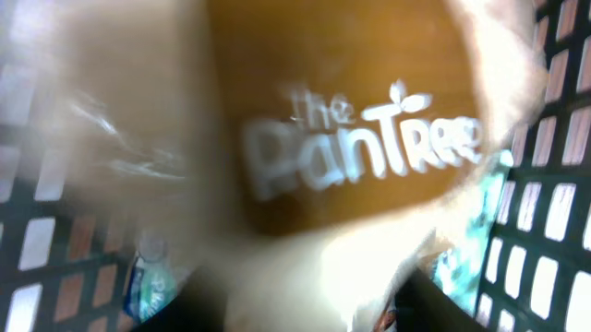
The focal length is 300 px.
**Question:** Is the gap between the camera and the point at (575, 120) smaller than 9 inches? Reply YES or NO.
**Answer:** YES

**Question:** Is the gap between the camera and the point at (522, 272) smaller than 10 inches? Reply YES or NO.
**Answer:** YES

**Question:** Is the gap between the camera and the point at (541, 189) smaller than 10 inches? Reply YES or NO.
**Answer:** YES

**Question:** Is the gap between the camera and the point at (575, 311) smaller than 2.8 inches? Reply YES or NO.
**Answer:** NO

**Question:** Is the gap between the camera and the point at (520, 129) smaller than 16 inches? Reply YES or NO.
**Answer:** YES

